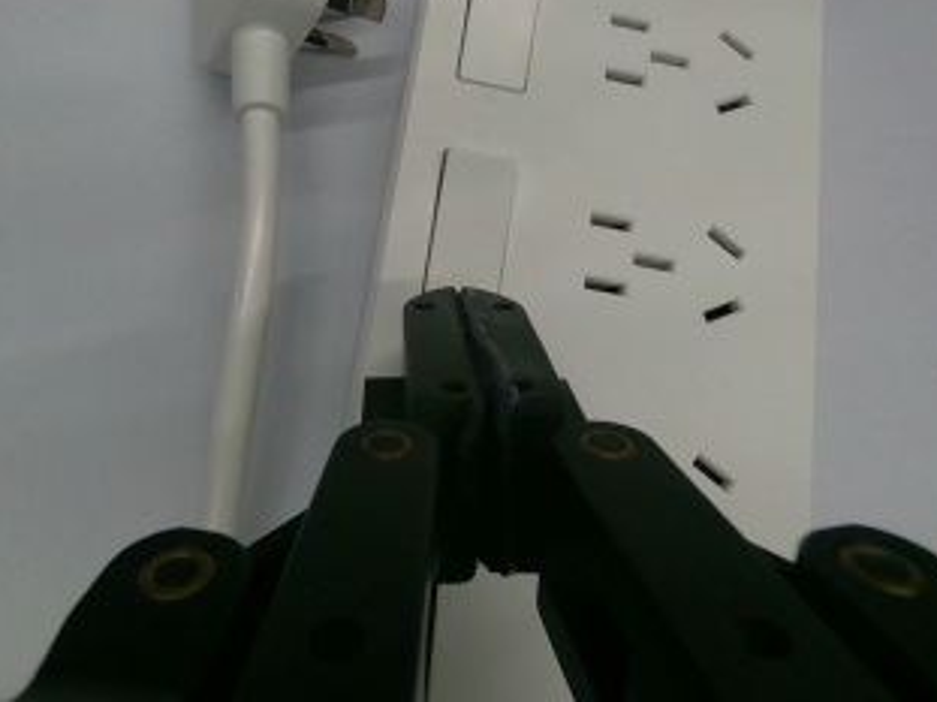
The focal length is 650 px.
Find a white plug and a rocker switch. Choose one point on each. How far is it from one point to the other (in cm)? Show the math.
White plug: at (272, 16), depth ≈ 12.1 cm
Rocker switch: at (471, 221), depth ≈ 12.1 cm
Difference in the image plane ≈ 5.3 cm
Depth difference = 12.1 − 12.1 = 0.0 cm
Distance = √(difference in the image plane² + depth difference²) = √(5.3² + 0.0²) = 5.3 cm
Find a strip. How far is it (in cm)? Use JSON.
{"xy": [679, 357], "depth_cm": 12.1}
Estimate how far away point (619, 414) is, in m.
0.12
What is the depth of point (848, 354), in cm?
15.3
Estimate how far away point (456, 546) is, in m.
0.08
